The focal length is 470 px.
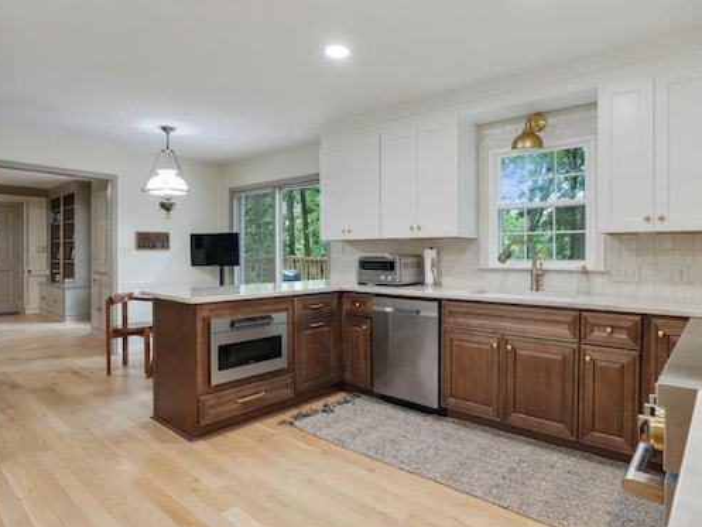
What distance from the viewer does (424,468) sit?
8.45 ft

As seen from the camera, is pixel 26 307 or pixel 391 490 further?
pixel 26 307

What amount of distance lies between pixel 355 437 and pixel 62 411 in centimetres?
223

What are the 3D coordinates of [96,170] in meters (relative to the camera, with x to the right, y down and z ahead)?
(-2.84, -1.05, 5.42)

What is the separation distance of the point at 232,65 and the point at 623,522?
11.1 ft

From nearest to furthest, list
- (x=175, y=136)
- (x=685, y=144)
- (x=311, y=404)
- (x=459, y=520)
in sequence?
(x=459, y=520)
(x=685, y=144)
(x=311, y=404)
(x=175, y=136)

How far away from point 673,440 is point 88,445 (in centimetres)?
315

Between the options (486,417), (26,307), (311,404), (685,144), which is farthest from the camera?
(26,307)

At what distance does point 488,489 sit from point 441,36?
2490mm

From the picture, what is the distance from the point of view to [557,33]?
8.58 ft

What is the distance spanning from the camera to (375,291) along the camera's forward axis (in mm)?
3671

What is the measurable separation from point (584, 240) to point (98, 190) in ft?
21.5

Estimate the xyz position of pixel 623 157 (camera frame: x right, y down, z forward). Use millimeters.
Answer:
(1698, -659, 2827)

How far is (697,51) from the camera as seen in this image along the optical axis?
2540 millimetres

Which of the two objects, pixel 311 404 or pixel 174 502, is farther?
pixel 311 404

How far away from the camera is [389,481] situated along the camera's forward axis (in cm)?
247

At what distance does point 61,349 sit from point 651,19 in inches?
258

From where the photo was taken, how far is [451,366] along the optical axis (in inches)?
128

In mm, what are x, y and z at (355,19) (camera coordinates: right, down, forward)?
(26, -1331, 2537)

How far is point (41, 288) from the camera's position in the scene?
29.9 ft

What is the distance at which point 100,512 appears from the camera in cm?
223

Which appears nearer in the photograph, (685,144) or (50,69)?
(685,144)

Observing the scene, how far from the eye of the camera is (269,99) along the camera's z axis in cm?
390
